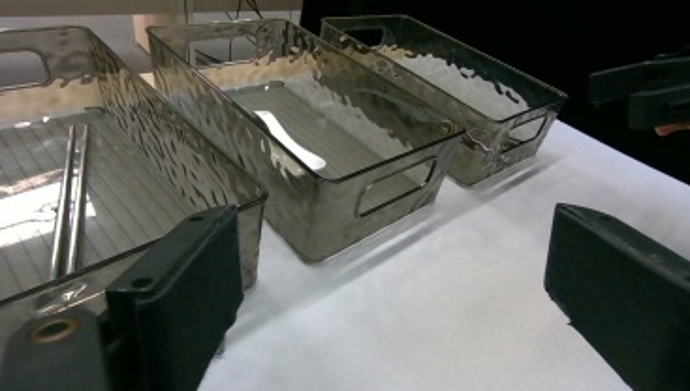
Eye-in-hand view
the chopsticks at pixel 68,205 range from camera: 0.29 metres
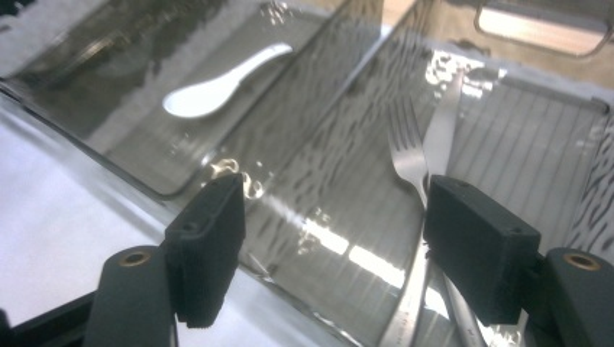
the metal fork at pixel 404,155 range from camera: 0.24 metres
